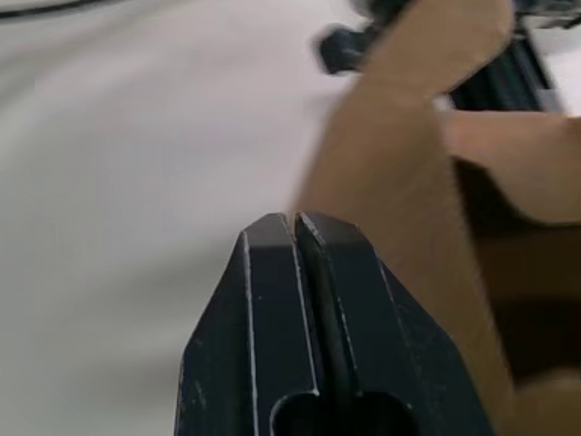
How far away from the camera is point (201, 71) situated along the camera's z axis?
0.748 feet

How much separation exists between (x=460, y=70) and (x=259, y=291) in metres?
0.051

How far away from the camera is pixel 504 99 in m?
0.173

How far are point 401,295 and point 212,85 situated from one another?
171mm

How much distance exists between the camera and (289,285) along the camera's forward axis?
7.0 cm

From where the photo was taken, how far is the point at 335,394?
0.062m

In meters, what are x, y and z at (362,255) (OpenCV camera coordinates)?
(0.009, 0.005, 0.075)

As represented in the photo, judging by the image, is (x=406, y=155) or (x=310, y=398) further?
(x=406, y=155)

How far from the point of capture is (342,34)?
216 millimetres

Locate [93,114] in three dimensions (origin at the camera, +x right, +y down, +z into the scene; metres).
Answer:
(-0.073, -0.038, 0.212)

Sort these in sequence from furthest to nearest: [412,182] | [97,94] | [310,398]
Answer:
[97,94] → [412,182] → [310,398]

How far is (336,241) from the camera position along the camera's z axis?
0.076 metres

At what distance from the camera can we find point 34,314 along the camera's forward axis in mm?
170

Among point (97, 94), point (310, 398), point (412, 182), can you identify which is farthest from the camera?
point (97, 94)

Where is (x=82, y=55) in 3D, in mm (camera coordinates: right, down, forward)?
(-82, -64, 224)

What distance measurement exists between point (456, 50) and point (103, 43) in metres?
0.172

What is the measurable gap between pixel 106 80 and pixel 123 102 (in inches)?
0.49

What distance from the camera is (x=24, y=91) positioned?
21.2cm

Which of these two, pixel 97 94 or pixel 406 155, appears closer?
pixel 406 155

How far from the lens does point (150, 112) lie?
21.6 centimetres

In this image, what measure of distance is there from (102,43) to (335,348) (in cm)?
20.1

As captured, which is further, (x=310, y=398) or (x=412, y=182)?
(x=412, y=182)
